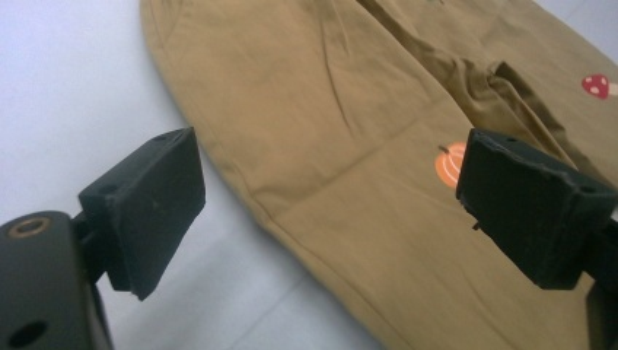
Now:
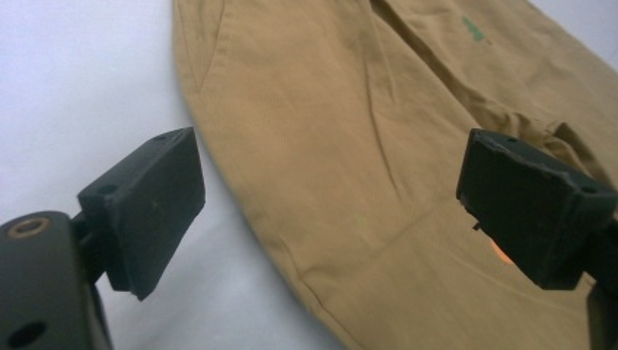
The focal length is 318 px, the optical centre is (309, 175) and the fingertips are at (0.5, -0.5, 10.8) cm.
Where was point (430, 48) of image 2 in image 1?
[382, 7]
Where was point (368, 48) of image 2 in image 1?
[322, 9]
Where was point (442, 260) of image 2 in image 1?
[390, 186]
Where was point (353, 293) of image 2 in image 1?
[303, 211]
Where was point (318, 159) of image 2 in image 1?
[275, 103]
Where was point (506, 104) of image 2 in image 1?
[455, 52]
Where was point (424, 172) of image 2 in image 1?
[375, 112]
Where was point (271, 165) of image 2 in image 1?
[229, 106]
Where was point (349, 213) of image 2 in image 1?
[302, 147]
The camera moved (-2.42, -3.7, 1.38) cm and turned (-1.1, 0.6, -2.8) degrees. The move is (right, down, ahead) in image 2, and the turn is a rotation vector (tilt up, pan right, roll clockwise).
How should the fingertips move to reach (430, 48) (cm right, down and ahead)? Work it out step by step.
Same point in image 1: (382, 7)
Lens distortion: small
Without the rotation = (382, 7) rotated by (1.1, -0.6, 2.8) degrees = (388, 3)
Parallax in y = 3 - 48 = -45 px
Pixels from centre = 3 - 175 = -172 px
Depth = (focal length · move down - pixels from centre · move ahead) / parallax = (318 · (-3.7) - (-172) · 1.38) / (-45) = (-1176.6 - (-237.36)) / (-45) = -939.24 / (-45) = 20.9 cm
Right of the camera = (x - centre x) · depth / focal length = (430 - 309) · 20.9 / 318 = 8.0 cm
Down from the camera = (y - centre y) · depth / focal length = (48 - 175) · 20.9 / 318 = -8.3 cm
From the fingertips = (right, down, depth) - fingertips = (8.0, -8.3, 20.9) - (0.5, -0.5, 10.8) = (7.5, -7.8, 10.1) cm
If I closed now, would that point be between the fingertips? no
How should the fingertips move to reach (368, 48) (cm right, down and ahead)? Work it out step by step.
Same point in image 1: (322, 9)
Lens distortion: small
Without the rotation = (322, 9) rotated by (1.1, -0.6, 2.8) degrees = (327, 2)
Parallax in y = 2 - 48 = -46 px
Pixels from centre = 2 - 175 = -173 px
Depth = (focal length · move down - pixels from centre · move ahead) / parallax = (318 · (-3.7) - (-173) · 1.38) / (-46) = (-1176.6 - (-238.74)) / (-46) = -937.86 / (-46) = 20.4 cm
Right of the camera = (x - centre x) · depth / focal length = (368 - 309) · 20.4 / 318 = 3.8 cm
Down from the camera = (y - centre y) · depth / focal length = (48 - 175) · 20.4 / 318 = -8.1 cm
From the fingertips = (right, down, depth) - fingertips = (3.8, -8.1, 20.4) - (0.5, -0.5, 10.8) = (3.3, -7.6, 9.6) cm
If I closed now, would that point be between the fingertips? no
